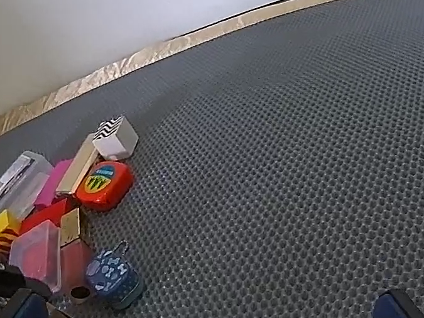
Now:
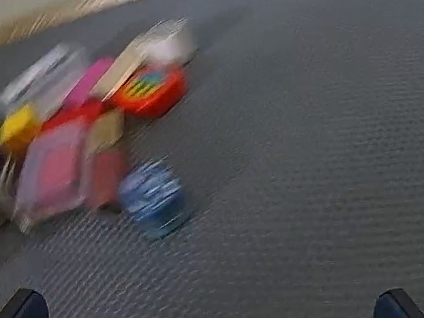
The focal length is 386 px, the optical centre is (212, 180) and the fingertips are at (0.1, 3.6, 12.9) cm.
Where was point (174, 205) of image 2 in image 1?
[129, 280]
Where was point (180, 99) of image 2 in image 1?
[131, 187]
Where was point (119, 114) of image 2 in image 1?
[80, 209]
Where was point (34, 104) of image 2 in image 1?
[11, 207]
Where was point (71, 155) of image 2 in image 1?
[45, 251]
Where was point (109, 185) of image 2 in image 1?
[78, 272]
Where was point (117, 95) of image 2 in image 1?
[78, 191]
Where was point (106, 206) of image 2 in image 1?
[78, 289]
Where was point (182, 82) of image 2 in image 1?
[131, 170]
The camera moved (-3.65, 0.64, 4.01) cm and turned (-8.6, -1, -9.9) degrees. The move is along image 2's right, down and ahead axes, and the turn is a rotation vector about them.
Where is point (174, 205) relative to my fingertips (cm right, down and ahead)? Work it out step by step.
Same point in image 1: (129, 280)
Lens distortion: too large to triangulate
Estimated depth: about 20.9 cm
Right of the camera = (x - centre x) * depth / focal length = (174 - 212) * 20.9 / 386 = -2.1 cm
Down from the camera = (y - centre y) * depth / focal length = (205 - 180) * 20.9 / 386 = 1.4 cm
From the fingertips = (right, down, depth) - fingertips = (-2.1, 1.4, 20.9) - (0.1, 3.6, 12.9) = (-2.2, -2.2, 8.0) cm
Between the fingers? no
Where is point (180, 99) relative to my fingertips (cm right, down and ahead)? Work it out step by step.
Same point in image 1: (131, 187)
Lens distortion: small
Corrected for the turn = (131, 187) rotated by (8.6, 1, 9.9) degrees = (142, 115)
Parallax in x = 142 - 180 = -38 px
Pixels from centre = 142 - 212 = -70 px
Depth = (focal length * move right - pixels from centre * move ahead) / parallax = (386 * (-3.65) - (-70) * 4.01) / (-38) = (-1408.9 - (-280.7)) / (-38) = -1128.2 / (-38) = 29.7 cm
Right of the camera = (x - centre x) * depth / focal length = (180 - 212) * 29.7 / 386 = -2.5 cm
Down from the camera = (y - centre y) * depth / focal length = (99 - 180) * 29.7 / 386 = -6.2 cm
From the fingertips = (right, down, depth) - fingertips = (-2.5, -6.2, 29.7) - (0.1, 3.6, 12.9) = (-2.6, -9.8, 16.8) cm
Between the fingers? no
